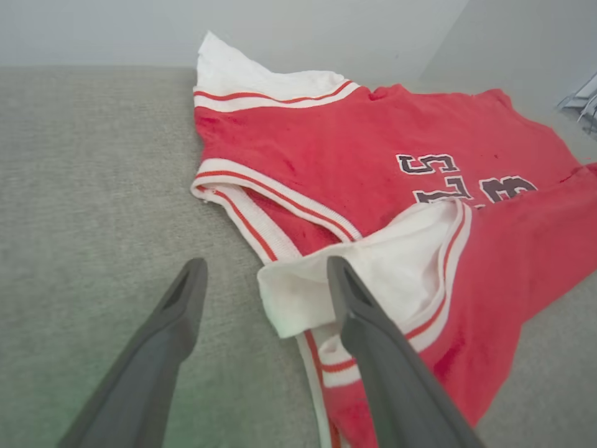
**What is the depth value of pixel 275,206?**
approximately 18.6 cm

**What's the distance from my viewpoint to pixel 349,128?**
approximately 25.7 cm

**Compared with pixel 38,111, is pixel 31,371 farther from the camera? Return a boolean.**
false

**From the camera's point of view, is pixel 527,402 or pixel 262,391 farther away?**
pixel 527,402

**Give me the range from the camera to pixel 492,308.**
approximately 18.2 cm

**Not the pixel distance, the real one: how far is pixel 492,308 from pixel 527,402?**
approximately 5.2 cm

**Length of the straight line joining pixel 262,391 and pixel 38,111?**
approximately 24.0 cm

